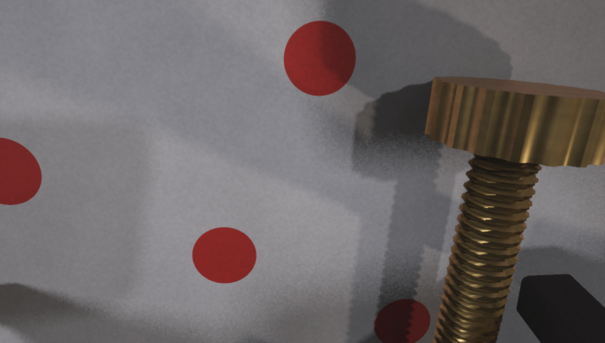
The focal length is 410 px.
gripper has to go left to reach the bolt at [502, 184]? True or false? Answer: false
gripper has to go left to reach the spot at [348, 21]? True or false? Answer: false
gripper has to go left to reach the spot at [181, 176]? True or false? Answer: true
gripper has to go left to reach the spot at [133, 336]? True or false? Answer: true
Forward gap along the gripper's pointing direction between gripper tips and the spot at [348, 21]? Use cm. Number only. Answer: 1.4
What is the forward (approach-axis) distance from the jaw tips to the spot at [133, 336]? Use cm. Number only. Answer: 0.7
